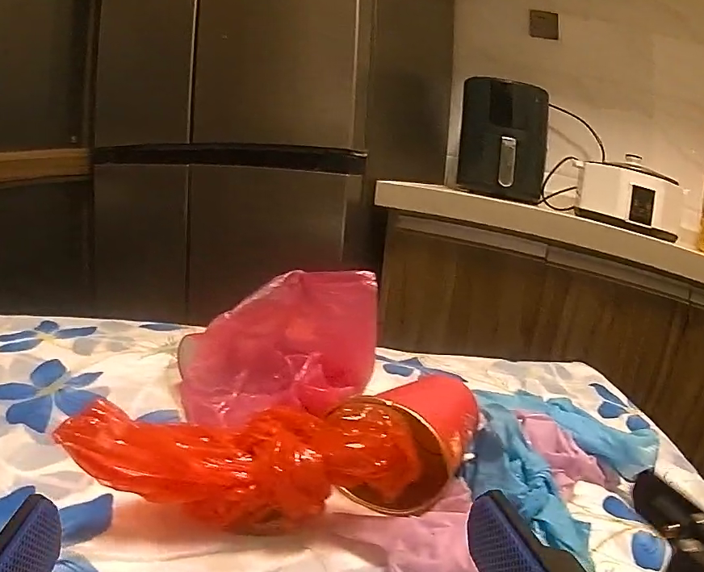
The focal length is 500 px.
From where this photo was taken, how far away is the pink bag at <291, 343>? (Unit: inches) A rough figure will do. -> That's 11 in.
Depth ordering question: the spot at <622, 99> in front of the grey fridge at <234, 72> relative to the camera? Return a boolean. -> False
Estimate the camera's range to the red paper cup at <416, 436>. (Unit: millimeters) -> 222 mm from the camera.
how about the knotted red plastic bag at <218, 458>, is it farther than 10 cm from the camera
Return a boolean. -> True
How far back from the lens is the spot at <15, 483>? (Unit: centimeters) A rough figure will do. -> 20 cm, roughly.
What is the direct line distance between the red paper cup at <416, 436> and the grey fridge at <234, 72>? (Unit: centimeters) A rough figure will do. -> Best guess: 86 cm.
